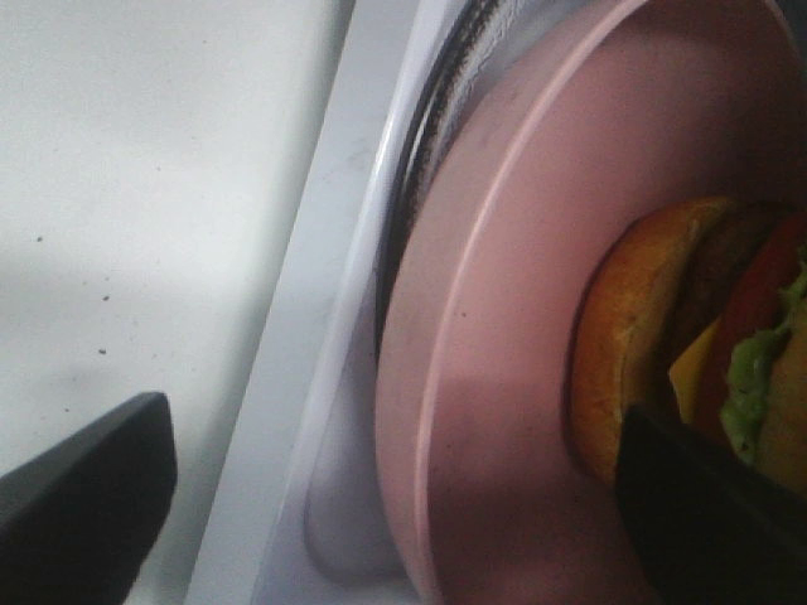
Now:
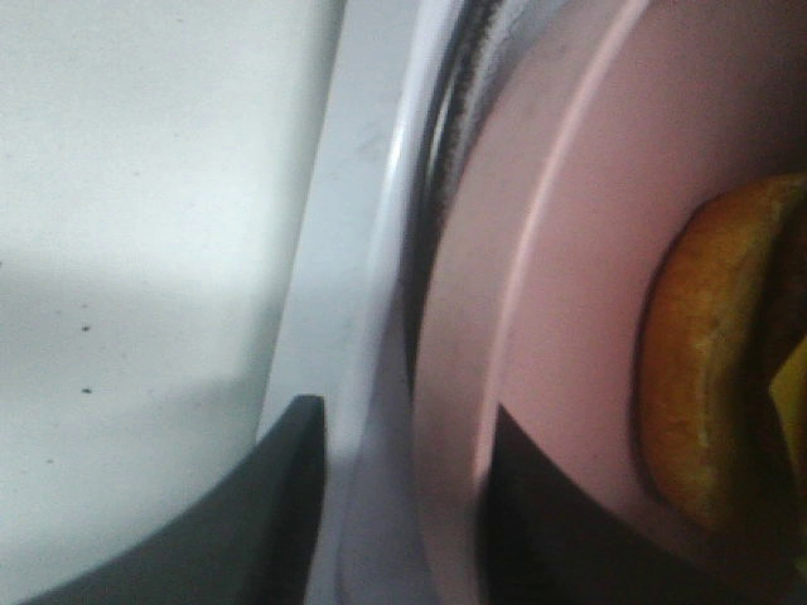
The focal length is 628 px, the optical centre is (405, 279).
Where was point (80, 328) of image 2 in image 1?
[101, 297]
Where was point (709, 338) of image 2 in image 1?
[627, 331]
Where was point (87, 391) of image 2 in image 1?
[103, 352]
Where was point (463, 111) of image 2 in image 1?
[436, 133]
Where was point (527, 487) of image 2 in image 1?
on the gripper
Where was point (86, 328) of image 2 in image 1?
[106, 298]
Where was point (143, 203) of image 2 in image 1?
[160, 194]
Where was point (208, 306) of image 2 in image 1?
[210, 285]
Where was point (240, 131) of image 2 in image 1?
[244, 137]
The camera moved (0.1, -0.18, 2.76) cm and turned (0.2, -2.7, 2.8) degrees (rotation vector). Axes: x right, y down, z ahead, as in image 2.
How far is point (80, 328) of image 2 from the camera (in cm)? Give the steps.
Same point in image 1: (101, 297)
Lens distortion: small
With the camera's turn undone = (101, 297) rotated by (-0.2, 2.7, -2.8) degrees = (138, 313)
Shift in x = 138 - 80 = 58 px
Pixels from centre = 138 - 405 = -267 px
Depth = (focal length * move right - pixels from centre * move ahead) / shift = (628 * 0.1 - (-267) * 2.76) / 58 = (62.8 - (-736.92)) / 58 = 799.72 / 58 = 13.8 cm
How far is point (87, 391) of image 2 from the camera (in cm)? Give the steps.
Same point in image 1: (103, 352)
Lens distortion: small
With the camera's turn undone = (103, 352) rotated by (-0.2, 2.7, -2.8) degrees = (142, 366)
Shift in x = 142 - 87 = 55 px
Pixels from centre = 142 - 405 = -263 px
Depth = (focal length * move right - pixels from centre * move ahead) / shift = (628 * 0.1 - (-263) * 2.76) / 55 = (62.8 - (-725.88)) / 55 = 788.68 / 55 = 14.3 cm
